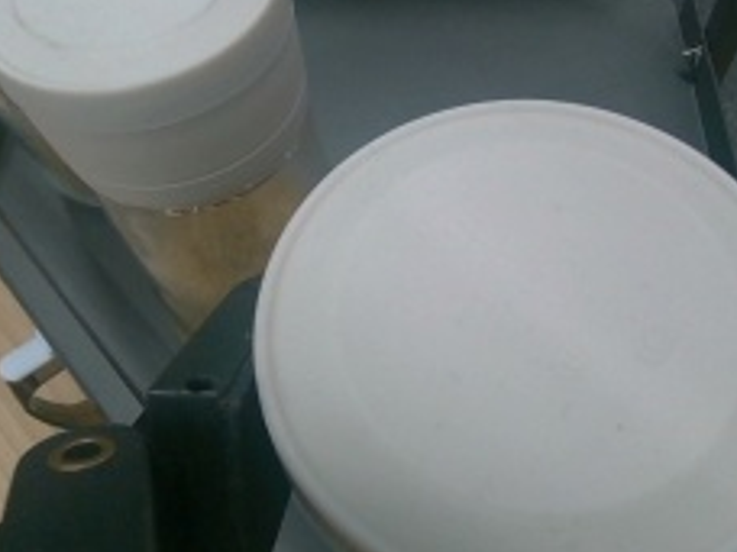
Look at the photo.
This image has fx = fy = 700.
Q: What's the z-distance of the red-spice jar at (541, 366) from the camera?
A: 6.2 centimeters
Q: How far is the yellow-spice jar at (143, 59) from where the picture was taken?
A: 12.3 centimeters
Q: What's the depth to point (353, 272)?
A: 7.0 centimeters
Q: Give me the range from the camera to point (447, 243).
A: 7.0 centimeters
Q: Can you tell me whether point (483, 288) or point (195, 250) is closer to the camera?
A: point (483, 288)
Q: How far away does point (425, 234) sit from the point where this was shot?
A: 7.1 centimeters
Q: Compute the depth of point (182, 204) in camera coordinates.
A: 14.5 centimeters
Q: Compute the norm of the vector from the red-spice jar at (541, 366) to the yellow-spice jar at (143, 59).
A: 9.2 centimeters
